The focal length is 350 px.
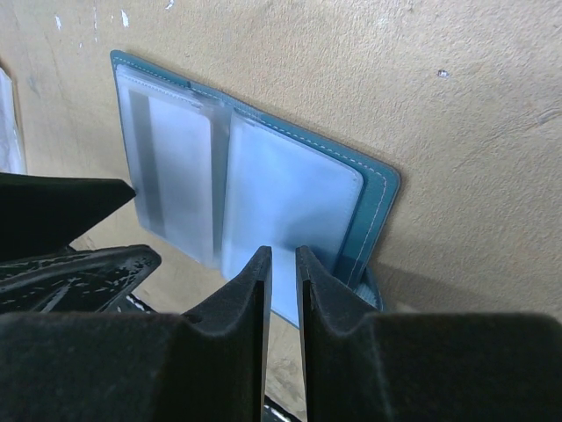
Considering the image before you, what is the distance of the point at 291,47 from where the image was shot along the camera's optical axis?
0.120 meters

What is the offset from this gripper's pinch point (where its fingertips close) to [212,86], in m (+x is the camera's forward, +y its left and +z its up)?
(0.001, 0.032, 0.072)

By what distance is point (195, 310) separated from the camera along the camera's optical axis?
79 millimetres

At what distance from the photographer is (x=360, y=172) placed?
0.121 m

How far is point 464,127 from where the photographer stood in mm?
98

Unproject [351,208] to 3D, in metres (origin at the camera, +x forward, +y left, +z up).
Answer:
(0.127, -0.024, 0.003)

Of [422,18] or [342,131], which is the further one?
[342,131]

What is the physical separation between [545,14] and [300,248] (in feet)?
0.327

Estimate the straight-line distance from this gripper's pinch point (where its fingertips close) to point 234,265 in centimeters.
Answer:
4.9

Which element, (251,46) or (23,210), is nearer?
(251,46)

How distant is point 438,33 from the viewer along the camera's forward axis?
9.2 cm

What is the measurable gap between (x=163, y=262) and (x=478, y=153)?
22.2cm

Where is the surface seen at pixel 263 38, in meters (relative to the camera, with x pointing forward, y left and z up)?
(0.125, 0.008, 0.065)

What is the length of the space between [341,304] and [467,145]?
60mm

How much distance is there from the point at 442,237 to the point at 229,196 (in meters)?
0.095

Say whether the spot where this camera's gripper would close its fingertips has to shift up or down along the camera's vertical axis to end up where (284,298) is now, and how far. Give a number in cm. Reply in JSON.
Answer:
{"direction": "down", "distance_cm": 2.6}

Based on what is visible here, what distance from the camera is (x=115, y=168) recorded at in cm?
23.8

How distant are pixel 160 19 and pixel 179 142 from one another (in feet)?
0.179

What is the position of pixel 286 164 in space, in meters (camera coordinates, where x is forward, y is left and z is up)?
(0.136, 0.000, 0.020)

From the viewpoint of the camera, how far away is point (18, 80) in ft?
0.897

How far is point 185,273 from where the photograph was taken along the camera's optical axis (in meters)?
0.242

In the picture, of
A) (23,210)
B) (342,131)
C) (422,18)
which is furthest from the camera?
(23,210)

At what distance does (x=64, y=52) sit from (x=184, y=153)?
0.129 m

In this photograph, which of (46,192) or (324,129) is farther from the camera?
(46,192)

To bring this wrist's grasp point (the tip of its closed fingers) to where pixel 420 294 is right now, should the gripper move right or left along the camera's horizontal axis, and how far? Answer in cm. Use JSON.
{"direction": "right", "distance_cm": 5.2}

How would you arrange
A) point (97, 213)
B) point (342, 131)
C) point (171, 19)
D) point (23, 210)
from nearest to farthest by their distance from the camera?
point (342, 131)
point (171, 19)
point (23, 210)
point (97, 213)

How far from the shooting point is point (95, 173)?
10.34 inches
